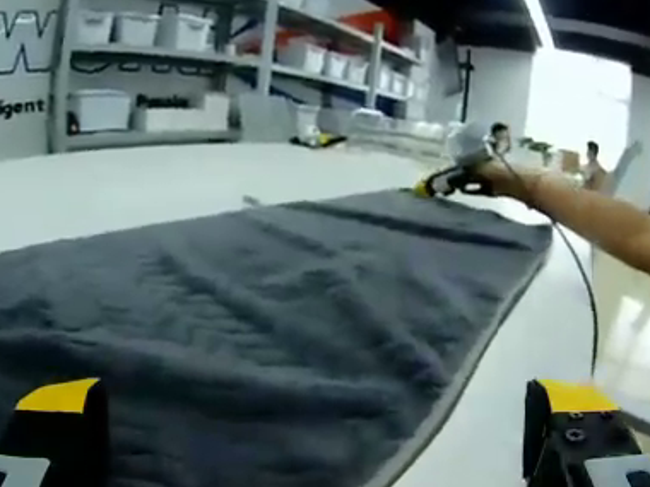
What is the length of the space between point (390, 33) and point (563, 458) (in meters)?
5.520

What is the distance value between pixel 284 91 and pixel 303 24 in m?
0.760

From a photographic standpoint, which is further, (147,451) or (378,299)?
(378,299)

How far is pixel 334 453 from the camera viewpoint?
13.3cm

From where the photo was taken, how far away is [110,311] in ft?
0.659

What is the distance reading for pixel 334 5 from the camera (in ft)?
12.398

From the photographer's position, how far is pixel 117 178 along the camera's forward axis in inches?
22.70

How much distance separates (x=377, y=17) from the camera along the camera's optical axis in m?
4.329

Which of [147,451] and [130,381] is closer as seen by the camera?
[147,451]

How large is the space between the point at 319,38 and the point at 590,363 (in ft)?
13.646

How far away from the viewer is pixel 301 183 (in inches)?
27.02

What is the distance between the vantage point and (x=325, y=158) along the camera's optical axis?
1.139 m

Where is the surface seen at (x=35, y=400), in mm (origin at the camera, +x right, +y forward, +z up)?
(-87, 76, -49)

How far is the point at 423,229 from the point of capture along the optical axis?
0.460 meters

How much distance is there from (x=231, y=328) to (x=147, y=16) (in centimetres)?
245.4

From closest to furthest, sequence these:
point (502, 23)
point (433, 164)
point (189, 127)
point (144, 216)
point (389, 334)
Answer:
point (389, 334) < point (144, 216) < point (433, 164) < point (189, 127) < point (502, 23)

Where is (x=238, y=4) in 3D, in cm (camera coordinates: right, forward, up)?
(-71.5, 250.4, 200.2)

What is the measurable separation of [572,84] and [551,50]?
647 mm

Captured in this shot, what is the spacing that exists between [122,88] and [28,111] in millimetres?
780

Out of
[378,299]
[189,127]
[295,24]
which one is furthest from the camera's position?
[295,24]

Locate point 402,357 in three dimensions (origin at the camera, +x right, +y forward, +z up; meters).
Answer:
(0.045, 0.198, -0.066)

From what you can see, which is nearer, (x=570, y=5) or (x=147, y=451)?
(x=147, y=451)

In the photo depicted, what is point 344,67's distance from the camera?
3.311 meters
